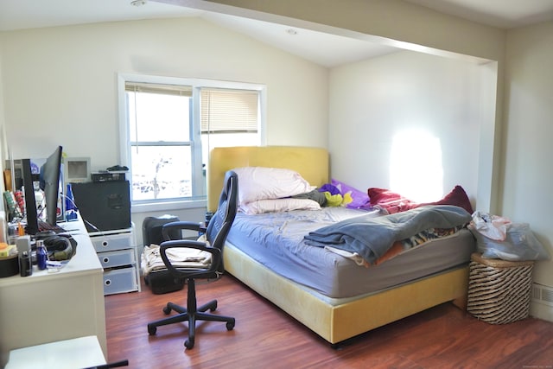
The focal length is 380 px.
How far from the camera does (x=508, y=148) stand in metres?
3.08

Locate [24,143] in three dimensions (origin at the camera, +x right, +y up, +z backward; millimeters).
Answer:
(-2161, 356, -3270)

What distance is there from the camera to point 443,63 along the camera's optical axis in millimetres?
3471

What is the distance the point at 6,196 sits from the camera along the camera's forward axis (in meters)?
2.46

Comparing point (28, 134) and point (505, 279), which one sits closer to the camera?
point (505, 279)

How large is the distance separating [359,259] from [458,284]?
116 centimetres

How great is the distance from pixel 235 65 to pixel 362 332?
3.07m

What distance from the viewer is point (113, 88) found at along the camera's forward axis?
3.64 m

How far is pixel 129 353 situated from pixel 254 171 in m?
2.14

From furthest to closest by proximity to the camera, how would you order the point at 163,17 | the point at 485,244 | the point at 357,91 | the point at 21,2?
the point at 357,91 > the point at 163,17 > the point at 485,244 > the point at 21,2

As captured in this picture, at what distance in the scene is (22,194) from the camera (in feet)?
8.81

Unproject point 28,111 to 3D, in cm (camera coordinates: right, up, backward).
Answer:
(-214, 63, -328)

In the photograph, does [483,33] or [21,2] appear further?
[483,33]

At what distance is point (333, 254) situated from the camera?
7.75 ft

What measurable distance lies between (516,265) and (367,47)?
7.98 ft

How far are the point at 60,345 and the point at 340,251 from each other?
1.53 meters

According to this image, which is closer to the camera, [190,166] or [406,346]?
[406,346]

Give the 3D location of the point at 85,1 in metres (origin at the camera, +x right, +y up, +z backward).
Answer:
(-1.36, 1.31, -2.72)

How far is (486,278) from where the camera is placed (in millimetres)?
2789

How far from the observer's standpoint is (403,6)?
246 cm

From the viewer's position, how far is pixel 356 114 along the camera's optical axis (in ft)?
14.7

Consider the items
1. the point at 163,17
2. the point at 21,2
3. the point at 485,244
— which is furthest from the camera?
the point at 163,17

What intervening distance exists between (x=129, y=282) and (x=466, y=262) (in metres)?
2.85
